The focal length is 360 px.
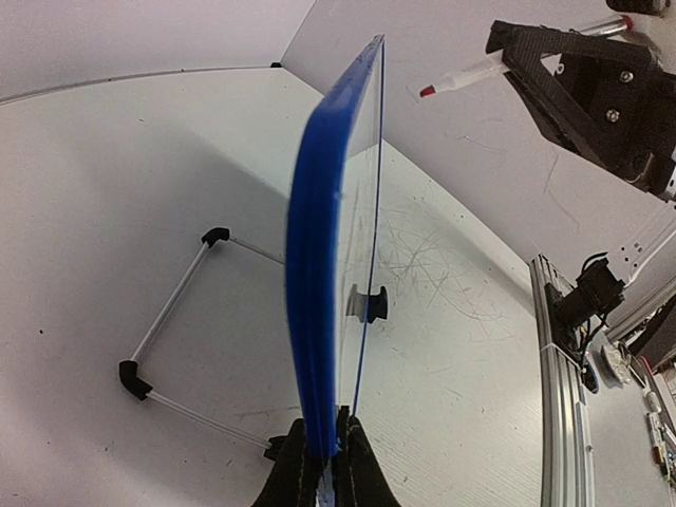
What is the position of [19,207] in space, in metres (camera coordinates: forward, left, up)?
(0.208, 0.242, 0.031)

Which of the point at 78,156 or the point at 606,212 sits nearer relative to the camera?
the point at 78,156

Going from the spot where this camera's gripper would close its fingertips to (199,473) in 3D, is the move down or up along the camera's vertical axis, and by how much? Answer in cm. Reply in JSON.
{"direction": "down", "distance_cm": 7.7}

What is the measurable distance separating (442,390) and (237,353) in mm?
199

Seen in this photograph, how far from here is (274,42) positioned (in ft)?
2.31

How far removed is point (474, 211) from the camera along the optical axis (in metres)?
0.76

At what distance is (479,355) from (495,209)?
1.446ft

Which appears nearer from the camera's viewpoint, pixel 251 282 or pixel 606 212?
pixel 251 282

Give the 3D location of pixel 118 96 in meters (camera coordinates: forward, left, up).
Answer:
(0.367, 0.261, 0.186)

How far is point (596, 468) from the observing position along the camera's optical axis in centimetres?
34.3

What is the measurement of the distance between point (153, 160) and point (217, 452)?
0.28 meters

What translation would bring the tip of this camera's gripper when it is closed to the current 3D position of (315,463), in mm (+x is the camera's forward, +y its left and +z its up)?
(-22, 3, 3)

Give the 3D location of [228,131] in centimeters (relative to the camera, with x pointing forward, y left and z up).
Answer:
(43.9, 13.1, 15.0)

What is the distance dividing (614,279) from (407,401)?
45.4 centimetres

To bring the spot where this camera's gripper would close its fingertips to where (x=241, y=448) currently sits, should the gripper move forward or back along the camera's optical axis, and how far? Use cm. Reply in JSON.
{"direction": "forward", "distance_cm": 9.9}

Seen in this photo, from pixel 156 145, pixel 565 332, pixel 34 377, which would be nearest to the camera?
pixel 34 377

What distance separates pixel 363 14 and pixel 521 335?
2.276 ft

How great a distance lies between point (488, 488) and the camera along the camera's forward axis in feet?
0.83

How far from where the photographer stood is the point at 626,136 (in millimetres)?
125

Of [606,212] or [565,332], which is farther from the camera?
[606,212]

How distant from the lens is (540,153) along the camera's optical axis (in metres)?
0.64

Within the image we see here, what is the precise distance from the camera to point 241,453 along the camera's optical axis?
0.622 feet

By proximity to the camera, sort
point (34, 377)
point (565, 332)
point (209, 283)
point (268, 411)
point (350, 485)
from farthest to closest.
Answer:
point (565, 332) → point (209, 283) → point (268, 411) → point (34, 377) → point (350, 485)

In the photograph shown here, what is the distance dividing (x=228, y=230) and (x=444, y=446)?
10.59 inches

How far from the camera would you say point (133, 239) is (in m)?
0.26

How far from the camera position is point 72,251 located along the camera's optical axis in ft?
0.71

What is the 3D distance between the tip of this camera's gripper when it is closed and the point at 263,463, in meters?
0.13
